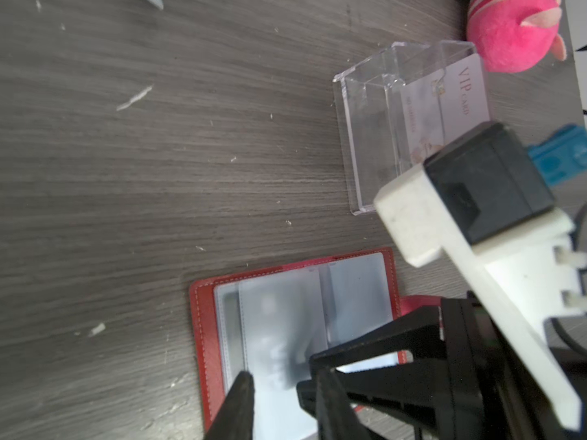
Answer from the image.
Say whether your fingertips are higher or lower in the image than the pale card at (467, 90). Lower.
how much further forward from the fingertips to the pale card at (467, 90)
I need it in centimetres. Approximately 15.2 centimetres.
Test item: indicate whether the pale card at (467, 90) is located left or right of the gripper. Right.
